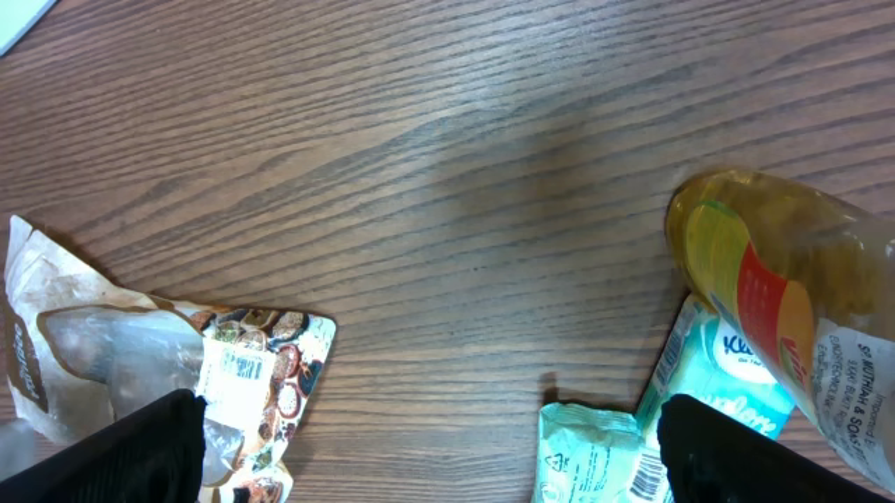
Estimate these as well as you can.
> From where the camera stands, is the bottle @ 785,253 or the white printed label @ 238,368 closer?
bottle
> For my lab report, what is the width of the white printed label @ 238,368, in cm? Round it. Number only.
4
